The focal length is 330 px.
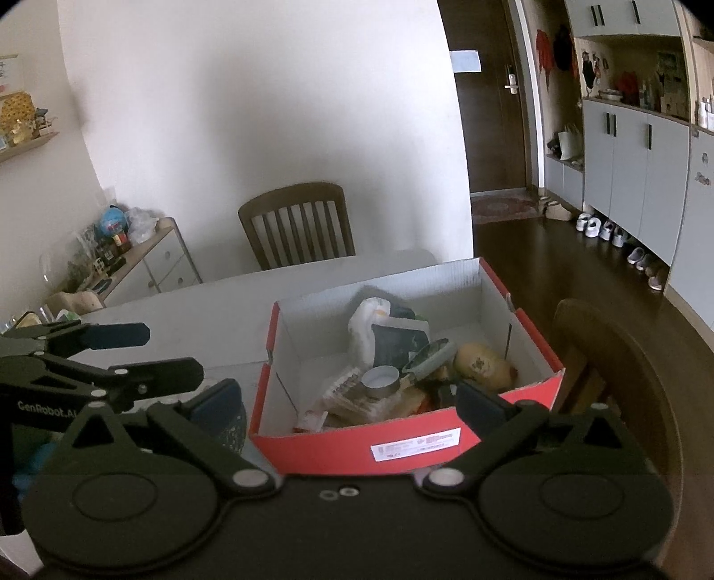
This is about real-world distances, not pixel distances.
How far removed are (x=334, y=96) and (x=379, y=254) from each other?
77.2 cm

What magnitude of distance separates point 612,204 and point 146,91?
2.704 metres

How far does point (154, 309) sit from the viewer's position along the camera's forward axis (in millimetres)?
750

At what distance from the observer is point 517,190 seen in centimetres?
274.4

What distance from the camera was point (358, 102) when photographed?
3.549ft

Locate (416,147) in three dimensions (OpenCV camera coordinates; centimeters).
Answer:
(25.8, -61.5, 118.0)

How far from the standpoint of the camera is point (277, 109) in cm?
109.6

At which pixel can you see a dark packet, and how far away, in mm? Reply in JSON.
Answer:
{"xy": [400, 341], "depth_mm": 395}

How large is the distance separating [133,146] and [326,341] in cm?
137.6

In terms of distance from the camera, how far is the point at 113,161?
45.45 inches

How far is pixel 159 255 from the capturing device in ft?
3.984

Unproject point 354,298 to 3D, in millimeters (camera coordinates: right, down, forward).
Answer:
(5, -9, 436)

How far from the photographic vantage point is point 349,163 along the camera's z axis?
1.229m

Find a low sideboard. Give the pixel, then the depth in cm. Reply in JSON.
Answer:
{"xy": [152, 263], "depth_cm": 116.2}

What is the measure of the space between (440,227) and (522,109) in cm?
205.2

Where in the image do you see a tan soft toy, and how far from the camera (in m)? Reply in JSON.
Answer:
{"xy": [482, 368], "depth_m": 0.345}

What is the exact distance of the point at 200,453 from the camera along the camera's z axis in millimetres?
62

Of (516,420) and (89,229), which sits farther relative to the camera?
(89,229)

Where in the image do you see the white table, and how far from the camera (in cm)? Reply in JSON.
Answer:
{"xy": [201, 308], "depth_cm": 69.4}

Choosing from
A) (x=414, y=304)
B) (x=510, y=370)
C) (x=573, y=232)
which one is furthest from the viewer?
(x=573, y=232)

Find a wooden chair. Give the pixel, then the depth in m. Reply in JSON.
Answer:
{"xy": [297, 223], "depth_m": 1.360}

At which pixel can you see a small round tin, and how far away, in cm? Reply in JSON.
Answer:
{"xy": [379, 382], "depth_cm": 33.7}

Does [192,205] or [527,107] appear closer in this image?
[192,205]
